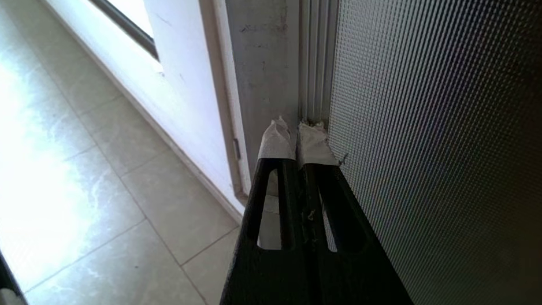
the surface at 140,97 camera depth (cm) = 196
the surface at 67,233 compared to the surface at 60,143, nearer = surface at 67,233
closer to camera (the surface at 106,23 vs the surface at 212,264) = surface at 212,264
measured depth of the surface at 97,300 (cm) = 141
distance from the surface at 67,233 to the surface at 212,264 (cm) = 68
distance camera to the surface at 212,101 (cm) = 115
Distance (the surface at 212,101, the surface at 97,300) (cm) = 90
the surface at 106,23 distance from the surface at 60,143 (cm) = 70
